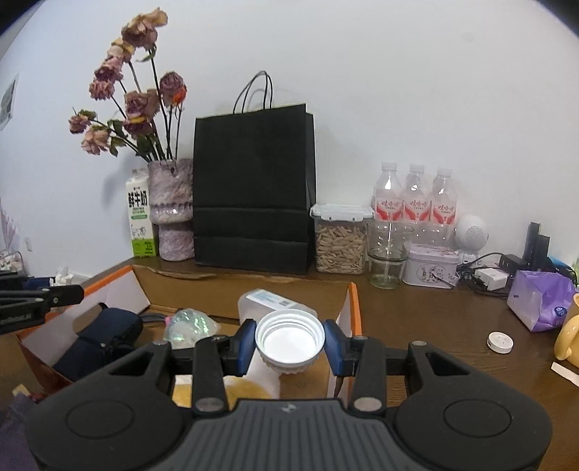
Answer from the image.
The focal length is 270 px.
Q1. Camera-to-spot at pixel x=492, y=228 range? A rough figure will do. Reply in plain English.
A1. Its depth is about 20 inches.

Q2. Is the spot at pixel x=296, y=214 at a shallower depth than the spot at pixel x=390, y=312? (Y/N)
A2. N

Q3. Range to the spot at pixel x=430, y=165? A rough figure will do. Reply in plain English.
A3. I'd say 20 inches.

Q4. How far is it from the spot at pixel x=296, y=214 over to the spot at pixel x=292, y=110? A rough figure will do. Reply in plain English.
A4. 8 inches

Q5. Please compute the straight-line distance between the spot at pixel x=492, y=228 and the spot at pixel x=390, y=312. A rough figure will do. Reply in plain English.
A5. Looks like 15 inches.

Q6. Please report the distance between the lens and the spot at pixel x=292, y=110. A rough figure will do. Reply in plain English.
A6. 17 inches, roughly.

